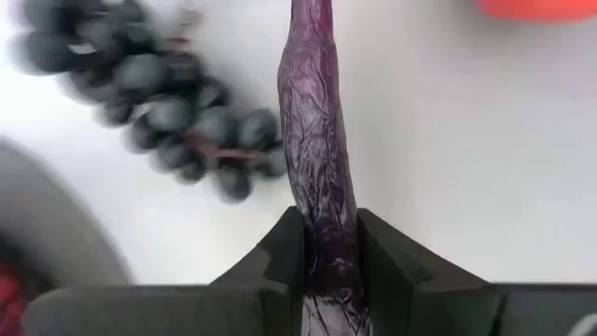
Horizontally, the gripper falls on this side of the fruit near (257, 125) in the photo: right
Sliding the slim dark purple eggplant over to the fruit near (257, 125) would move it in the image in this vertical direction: up.
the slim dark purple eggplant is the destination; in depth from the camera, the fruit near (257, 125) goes closer
